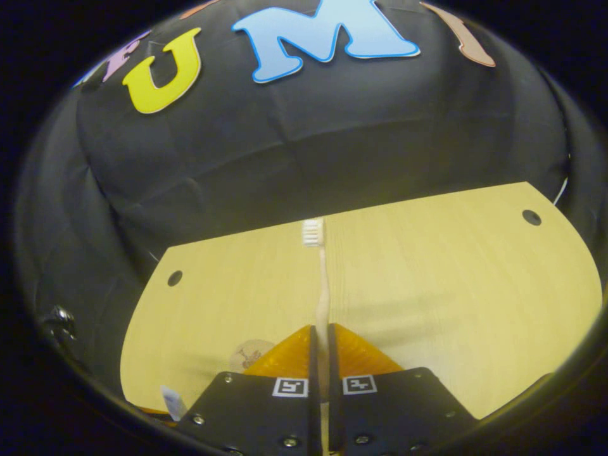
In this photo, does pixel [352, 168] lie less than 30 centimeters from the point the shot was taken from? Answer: nope
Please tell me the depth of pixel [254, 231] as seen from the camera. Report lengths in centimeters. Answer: 48.8 centimeters
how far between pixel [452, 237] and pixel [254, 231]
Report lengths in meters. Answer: 0.429 meters
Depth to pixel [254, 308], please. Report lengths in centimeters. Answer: 29.9 centimeters
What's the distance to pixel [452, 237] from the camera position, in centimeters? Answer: 28.6 centimeters
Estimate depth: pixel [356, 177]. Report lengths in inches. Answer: 16.6 inches
